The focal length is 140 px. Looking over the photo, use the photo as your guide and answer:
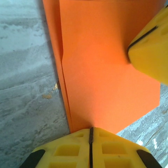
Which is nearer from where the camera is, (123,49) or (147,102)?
(123,49)

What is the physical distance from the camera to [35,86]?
67 mm

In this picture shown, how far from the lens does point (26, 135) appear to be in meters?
0.071

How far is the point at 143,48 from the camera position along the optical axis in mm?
75

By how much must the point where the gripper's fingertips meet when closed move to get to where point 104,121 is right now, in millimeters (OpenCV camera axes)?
(10, -8, 4)

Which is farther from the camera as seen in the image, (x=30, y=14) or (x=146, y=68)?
(x=146, y=68)

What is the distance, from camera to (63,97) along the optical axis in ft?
0.250

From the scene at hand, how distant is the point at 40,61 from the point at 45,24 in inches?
0.65

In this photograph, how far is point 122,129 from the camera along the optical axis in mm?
111

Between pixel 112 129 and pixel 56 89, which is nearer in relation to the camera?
pixel 56 89

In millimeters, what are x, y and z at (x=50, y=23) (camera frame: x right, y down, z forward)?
(-15, -28, 63)

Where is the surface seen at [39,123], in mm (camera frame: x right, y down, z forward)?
(-23, 21, 73)

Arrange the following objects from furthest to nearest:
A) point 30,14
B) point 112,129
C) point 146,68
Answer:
point 112,129, point 146,68, point 30,14

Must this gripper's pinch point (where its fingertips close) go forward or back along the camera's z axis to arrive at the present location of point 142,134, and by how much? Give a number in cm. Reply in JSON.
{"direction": "forward", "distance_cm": 3.8}

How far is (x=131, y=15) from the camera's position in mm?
87

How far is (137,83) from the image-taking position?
106mm

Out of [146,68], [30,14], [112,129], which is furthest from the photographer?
[112,129]

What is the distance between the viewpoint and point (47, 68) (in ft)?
0.223

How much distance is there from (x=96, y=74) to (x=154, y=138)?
0.116 m

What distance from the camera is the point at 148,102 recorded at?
12.2 cm

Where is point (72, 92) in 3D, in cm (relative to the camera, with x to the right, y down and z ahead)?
(-0.6, 0.5, 7.8)

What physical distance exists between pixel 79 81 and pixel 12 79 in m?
0.033

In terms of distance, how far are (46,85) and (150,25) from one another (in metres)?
0.074

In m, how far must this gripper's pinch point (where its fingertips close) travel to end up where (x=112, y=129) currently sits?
0.020

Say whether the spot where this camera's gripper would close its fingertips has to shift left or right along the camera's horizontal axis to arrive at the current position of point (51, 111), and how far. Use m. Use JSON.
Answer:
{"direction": "left", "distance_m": 0.022}

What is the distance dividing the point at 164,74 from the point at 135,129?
0.228 feet

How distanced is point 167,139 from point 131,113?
95 mm
